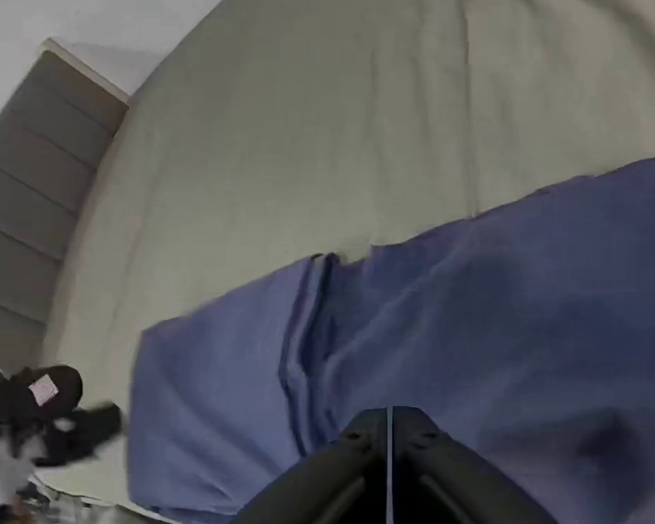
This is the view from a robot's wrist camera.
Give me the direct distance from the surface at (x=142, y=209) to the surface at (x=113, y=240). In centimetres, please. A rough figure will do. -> Approximately 11 centimetres.
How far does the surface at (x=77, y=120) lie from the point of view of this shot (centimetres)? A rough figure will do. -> It's 105 centimetres away.
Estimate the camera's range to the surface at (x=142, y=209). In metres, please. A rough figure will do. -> 0.58 metres.
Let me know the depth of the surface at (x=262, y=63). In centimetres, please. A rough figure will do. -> I'd estimate 51 centimetres.
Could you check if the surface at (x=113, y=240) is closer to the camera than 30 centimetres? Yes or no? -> No.
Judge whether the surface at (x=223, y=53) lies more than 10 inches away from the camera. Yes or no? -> Yes.
